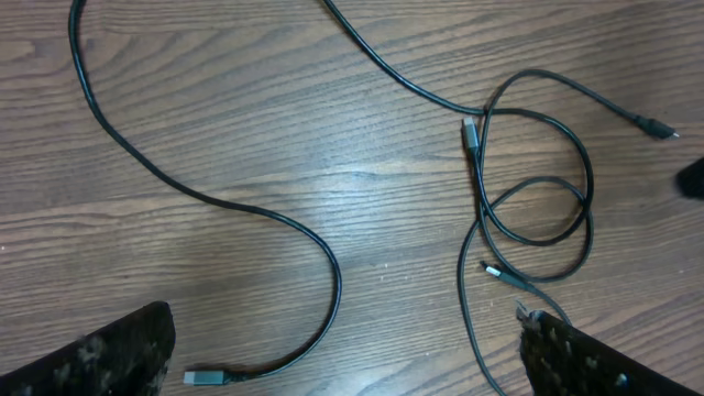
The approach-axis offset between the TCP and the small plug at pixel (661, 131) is 0.258 m.
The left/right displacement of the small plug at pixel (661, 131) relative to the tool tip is 0.292 m to the right.
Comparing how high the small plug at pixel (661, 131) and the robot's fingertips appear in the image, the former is higher.
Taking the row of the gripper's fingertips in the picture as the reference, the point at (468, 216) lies above it.
